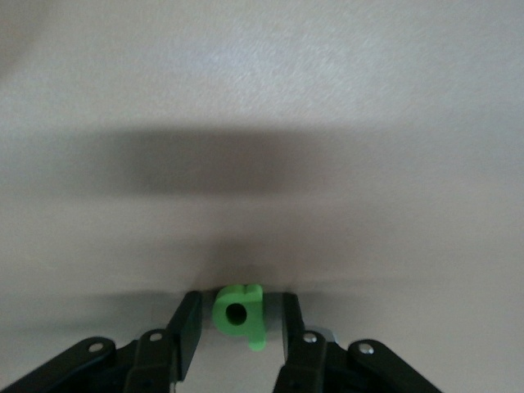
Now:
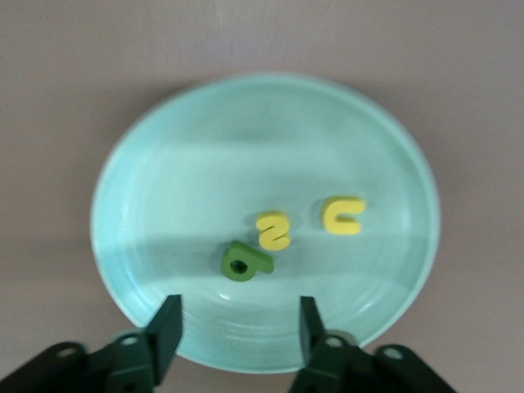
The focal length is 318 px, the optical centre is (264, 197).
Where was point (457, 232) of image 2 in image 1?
out of view
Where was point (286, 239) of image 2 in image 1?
out of view
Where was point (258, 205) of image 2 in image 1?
out of view
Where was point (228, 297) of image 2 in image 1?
out of view
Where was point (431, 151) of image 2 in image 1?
out of view
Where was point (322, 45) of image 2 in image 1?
out of view
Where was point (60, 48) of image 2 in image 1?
out of view
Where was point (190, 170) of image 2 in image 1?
out of view
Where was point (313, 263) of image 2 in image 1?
out of view
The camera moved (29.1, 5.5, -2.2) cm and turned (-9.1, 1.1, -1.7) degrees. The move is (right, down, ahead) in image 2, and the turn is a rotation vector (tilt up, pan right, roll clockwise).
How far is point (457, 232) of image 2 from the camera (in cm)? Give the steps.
In image 1: out of view, so can't triangulate
Depth ≈ 21.3 cm
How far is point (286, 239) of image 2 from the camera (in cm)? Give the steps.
In image 1: out of view, so can't triangulate
Depth ≈ 20.3 cm
